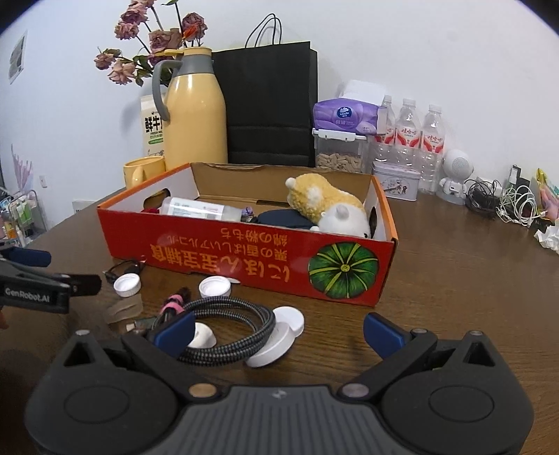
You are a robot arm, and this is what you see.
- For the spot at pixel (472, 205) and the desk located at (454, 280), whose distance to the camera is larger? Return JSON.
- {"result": "spot at pixel (472, 205)"}
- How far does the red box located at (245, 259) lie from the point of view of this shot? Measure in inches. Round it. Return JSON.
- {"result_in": 9}
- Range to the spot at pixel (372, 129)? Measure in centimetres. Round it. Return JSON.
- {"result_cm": 43}
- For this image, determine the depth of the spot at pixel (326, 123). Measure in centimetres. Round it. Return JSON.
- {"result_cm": 48}
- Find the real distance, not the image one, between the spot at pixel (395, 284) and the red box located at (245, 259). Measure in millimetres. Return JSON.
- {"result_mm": 159}
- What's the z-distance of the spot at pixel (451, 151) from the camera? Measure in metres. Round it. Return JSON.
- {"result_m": 0.49}
